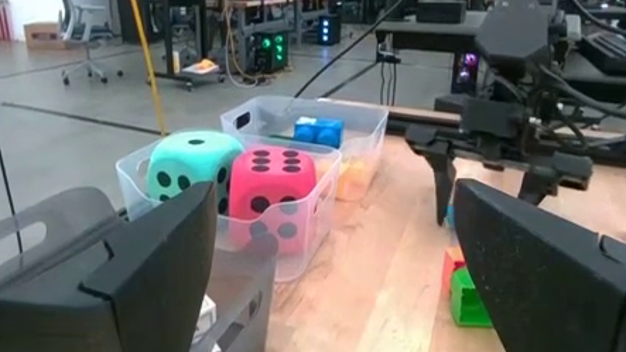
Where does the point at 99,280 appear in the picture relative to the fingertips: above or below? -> below
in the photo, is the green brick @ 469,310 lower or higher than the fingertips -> lower
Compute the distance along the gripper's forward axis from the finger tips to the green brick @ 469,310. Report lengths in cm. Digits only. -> 18
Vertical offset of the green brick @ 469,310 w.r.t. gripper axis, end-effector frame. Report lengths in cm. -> 21 down
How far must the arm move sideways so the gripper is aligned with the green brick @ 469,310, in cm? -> 13 to the right
